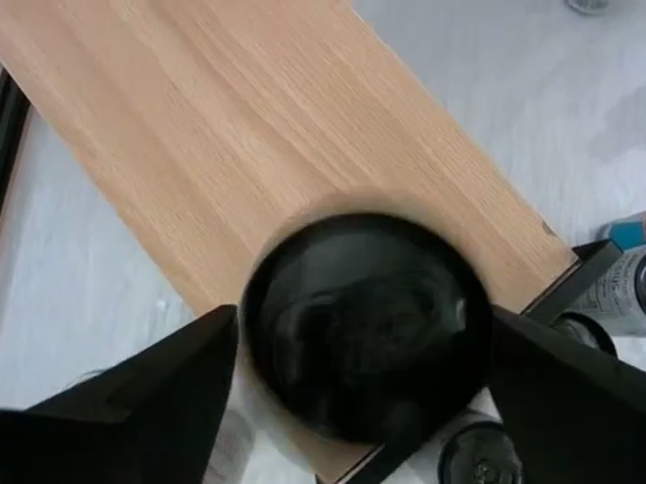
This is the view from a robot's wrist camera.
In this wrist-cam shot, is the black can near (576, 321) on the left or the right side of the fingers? That's right.
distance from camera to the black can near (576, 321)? Depth: 24.4 cm.
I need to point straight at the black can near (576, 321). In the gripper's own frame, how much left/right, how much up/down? Shift 13.8 cm right and 6.8 cm down.
